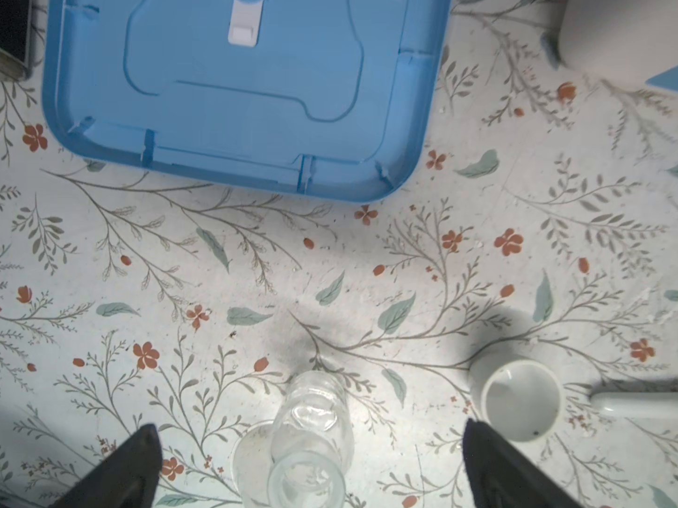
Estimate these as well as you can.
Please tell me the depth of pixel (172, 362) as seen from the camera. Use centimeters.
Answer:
About 21.0 centimeters
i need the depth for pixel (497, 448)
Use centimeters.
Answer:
About 8.3 centimeters
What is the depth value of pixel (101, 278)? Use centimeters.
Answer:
About 20.8 centimeters
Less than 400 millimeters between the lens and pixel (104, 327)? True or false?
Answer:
True
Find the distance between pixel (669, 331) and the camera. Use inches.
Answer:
About 8.5 inches
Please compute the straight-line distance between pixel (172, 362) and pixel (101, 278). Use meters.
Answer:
About 0.075 meters
